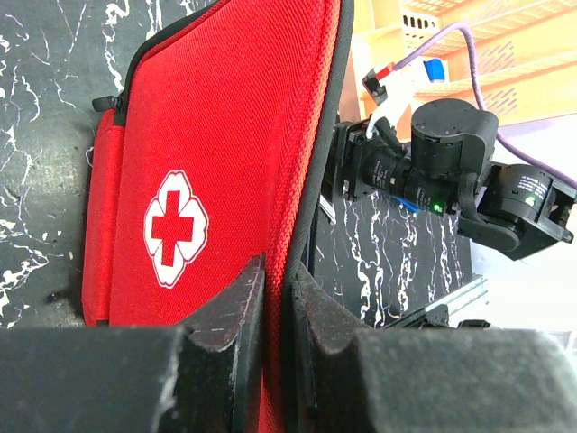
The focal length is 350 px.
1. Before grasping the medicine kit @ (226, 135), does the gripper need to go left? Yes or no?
Yes.
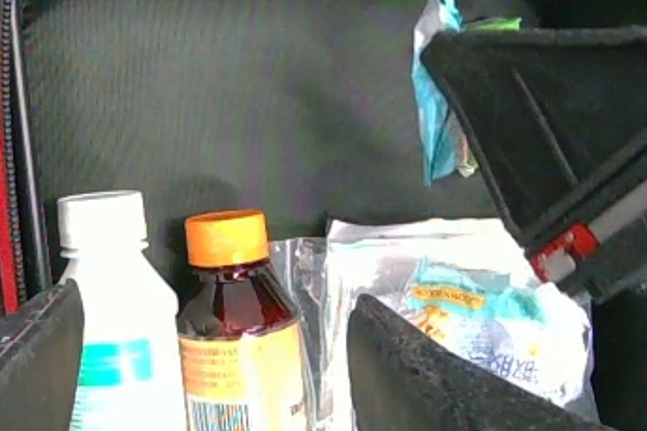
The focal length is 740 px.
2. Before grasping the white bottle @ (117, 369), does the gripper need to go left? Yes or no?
Yes.
